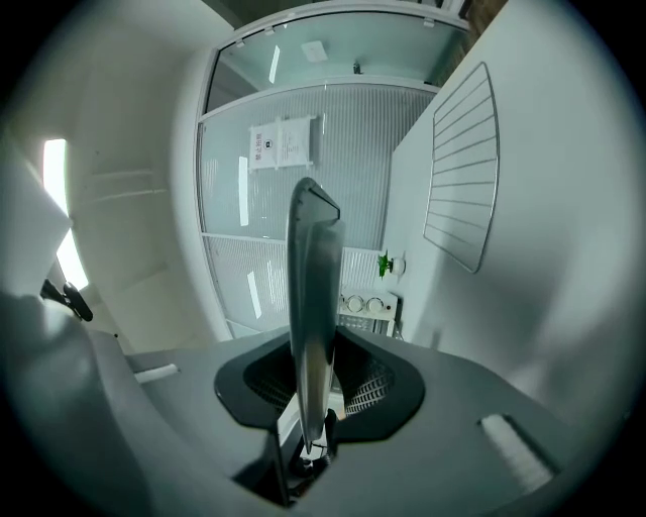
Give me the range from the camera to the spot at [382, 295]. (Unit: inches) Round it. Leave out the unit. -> 18
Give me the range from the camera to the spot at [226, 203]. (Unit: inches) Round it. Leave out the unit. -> 43
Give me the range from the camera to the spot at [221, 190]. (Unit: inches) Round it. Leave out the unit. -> 42
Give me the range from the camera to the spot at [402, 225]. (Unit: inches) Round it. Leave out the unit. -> 21
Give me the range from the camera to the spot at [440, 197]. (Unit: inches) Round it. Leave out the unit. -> 10
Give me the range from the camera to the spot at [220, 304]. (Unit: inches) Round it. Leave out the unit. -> 61
